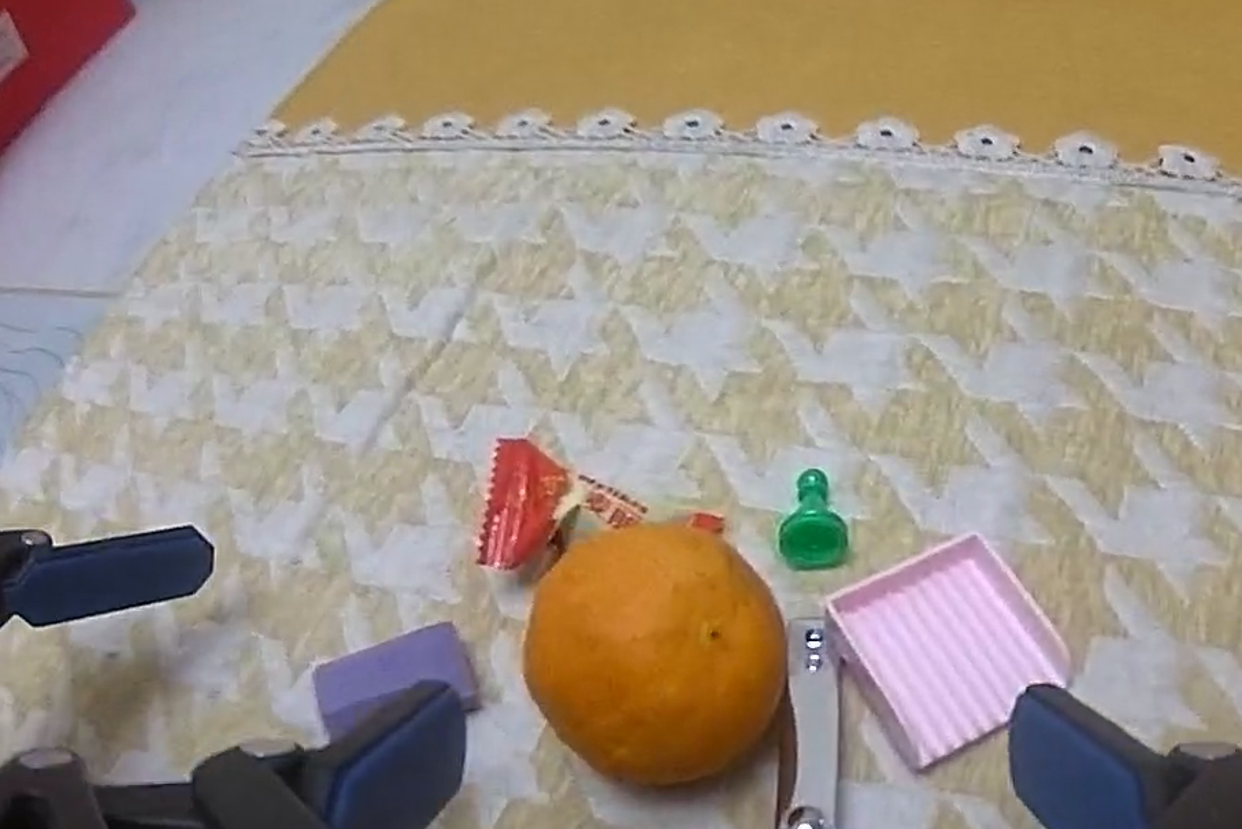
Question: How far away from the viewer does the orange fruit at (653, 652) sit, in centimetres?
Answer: 18.3 cm

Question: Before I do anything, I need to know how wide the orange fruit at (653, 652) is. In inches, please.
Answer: 2.0 in

